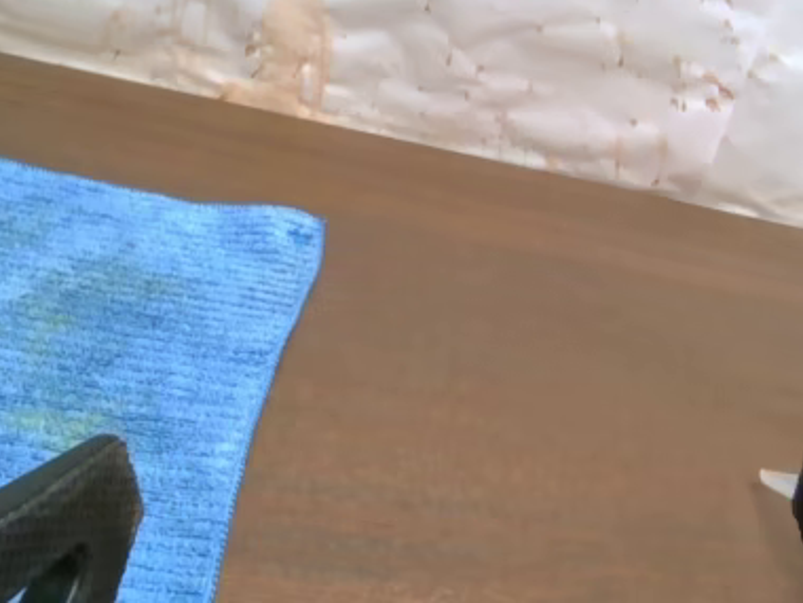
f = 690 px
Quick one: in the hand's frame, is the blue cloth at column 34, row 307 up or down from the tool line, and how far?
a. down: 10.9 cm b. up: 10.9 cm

a

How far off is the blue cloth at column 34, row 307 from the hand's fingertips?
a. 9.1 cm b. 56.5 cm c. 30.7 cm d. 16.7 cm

c

